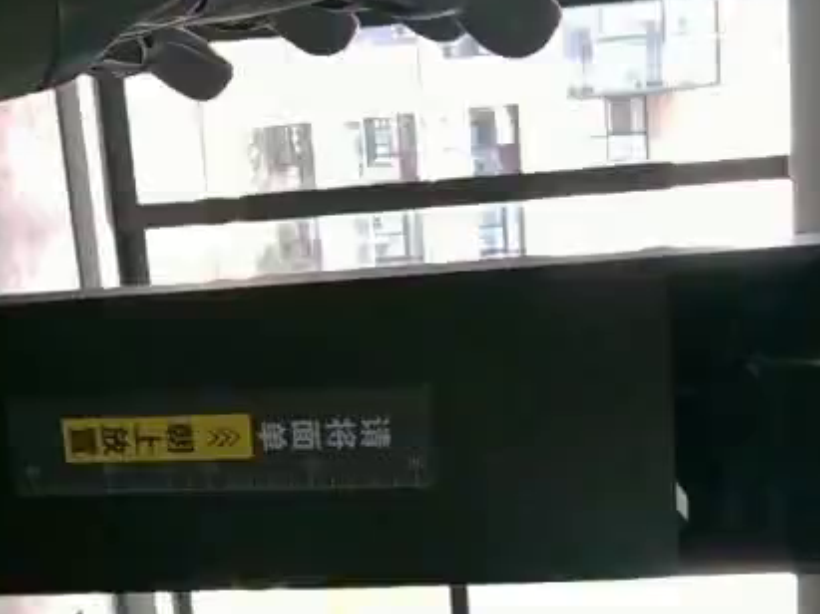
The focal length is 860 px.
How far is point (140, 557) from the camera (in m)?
0.405
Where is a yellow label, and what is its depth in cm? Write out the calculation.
Position in the image: (190, 435)
Opposite edges: (65, 442), (252, 436)
Apparent size = √((252 - 65)² + (442 - 436)²) = 187 px
Physical size ≈ 9.0 cm
Depth = focal length × physical size / apparent size = 860 × 9.0 / 187 = 41.4 cm
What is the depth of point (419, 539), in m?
0.385
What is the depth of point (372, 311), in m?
0.376
